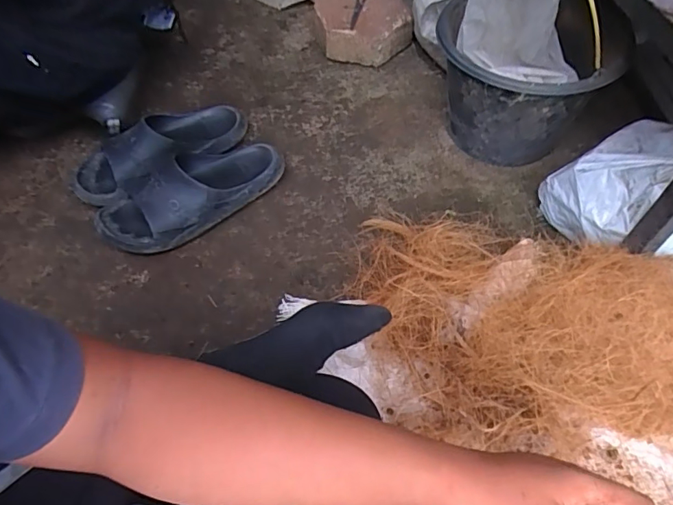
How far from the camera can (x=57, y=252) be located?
76.7cm

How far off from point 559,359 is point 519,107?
368mm

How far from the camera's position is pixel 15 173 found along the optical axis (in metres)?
0.866

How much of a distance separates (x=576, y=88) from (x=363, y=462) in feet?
1.912

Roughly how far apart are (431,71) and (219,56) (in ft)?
1.513

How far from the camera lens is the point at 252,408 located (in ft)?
1.150

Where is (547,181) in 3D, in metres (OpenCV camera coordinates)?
(0.323, -0.108, 0.733)

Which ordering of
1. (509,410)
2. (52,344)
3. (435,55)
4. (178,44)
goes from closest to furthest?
1. (52,344)
2. (509,410)
3. (435,55)
4. (178,44)

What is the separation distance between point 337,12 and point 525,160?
19.05 inches

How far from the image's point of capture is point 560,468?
333mm

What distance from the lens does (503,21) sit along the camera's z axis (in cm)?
66.9

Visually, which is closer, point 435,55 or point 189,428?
point 189,428

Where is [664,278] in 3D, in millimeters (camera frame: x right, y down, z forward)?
(386, 30, 565)

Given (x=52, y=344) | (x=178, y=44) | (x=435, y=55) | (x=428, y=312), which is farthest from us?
(x=178, y=44)

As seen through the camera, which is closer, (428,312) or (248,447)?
(248,447)

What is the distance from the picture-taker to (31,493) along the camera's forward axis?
0.405m

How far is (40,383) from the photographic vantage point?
0.293 m

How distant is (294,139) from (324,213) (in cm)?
19.6

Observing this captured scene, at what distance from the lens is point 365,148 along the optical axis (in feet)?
2.849

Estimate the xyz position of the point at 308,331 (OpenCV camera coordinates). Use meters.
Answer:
(-0.027, 0.075, 0.458)

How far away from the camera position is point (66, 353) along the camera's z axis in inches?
12.31

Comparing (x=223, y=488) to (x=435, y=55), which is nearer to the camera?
(x=223, y=488)

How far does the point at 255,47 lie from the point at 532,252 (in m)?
0.761
